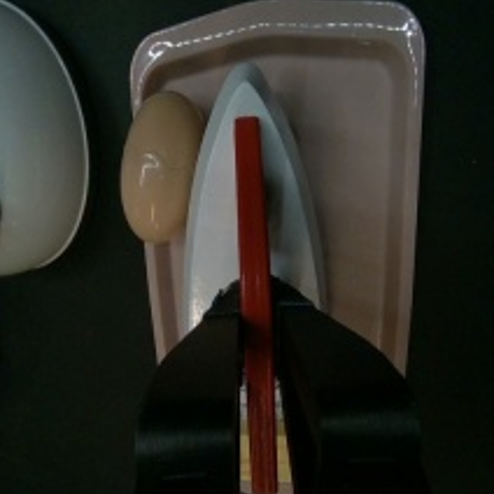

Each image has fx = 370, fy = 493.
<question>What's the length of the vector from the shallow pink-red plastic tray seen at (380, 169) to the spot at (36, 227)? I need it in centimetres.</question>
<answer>About 20.1 centimetres.</answer>
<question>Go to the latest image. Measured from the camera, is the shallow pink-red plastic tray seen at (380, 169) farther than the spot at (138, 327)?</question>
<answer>No.</answer>
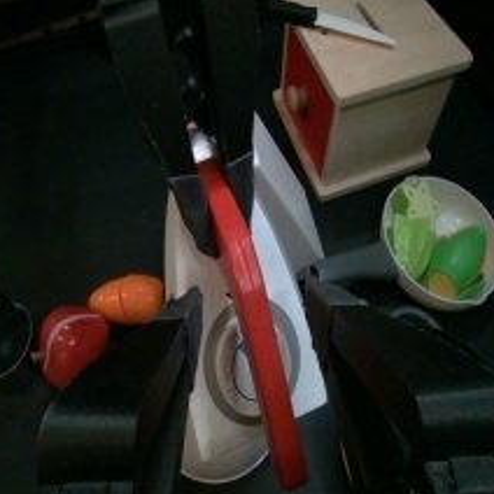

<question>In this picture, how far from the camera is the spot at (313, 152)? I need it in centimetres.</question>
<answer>About 46.7 centimetres.</answer>
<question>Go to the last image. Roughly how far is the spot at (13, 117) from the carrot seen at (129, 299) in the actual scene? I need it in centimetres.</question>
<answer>About 35.7 centimetres.</answer>
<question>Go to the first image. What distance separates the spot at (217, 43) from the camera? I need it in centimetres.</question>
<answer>About 20.2 centimetres.</answer>
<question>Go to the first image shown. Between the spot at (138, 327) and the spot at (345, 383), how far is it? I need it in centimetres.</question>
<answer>About 21.3 centimetres.</answer>
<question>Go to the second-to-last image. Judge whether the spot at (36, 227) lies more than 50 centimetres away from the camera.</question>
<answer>No.</answer>
